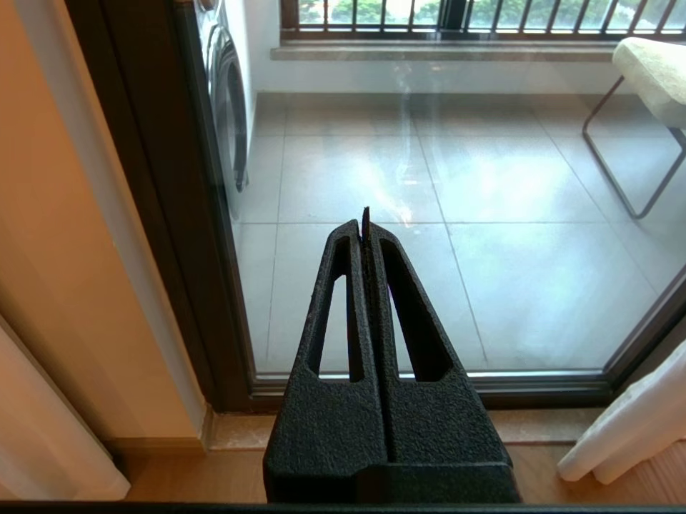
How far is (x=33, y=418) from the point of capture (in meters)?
0.612

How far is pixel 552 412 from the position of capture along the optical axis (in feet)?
3.693

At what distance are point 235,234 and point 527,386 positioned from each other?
779 mm

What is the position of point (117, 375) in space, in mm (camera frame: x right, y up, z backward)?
(-368, -194, -735)

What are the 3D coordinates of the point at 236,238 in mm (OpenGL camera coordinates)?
(-177, 31, -759)

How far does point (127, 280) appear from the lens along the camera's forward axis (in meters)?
0.578

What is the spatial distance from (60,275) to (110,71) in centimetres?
25.8

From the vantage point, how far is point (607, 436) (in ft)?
2.966

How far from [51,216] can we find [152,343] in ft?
0.845

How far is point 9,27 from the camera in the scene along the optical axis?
1.179ft

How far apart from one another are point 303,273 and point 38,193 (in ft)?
1.452

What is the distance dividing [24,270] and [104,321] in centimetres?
12.6

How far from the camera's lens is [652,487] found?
1.067 metres

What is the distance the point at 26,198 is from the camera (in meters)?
0.475

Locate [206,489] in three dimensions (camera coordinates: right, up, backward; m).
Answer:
(-0.290, -0.492, -0.960)

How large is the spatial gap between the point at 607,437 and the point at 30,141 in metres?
1.041

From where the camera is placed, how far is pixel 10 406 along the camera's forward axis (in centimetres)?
58.1

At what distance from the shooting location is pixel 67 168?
1.495ft
